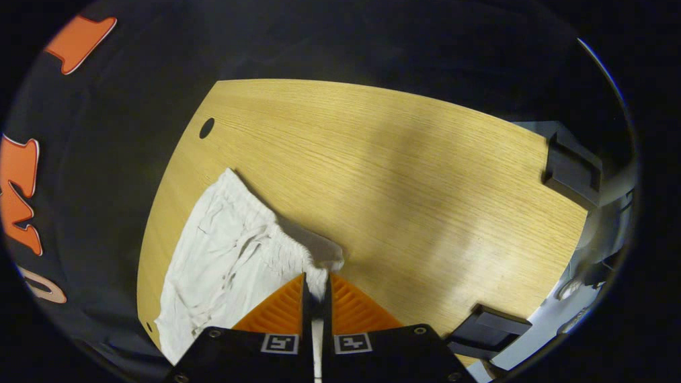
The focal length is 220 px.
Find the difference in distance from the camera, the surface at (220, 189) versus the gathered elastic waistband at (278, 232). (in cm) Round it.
8
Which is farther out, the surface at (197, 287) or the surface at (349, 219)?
surface at (197, 287)
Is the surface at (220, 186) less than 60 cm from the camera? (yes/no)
yes
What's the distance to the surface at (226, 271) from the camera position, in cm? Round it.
23
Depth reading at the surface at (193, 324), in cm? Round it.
23
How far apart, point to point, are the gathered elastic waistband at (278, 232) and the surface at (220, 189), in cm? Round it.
14
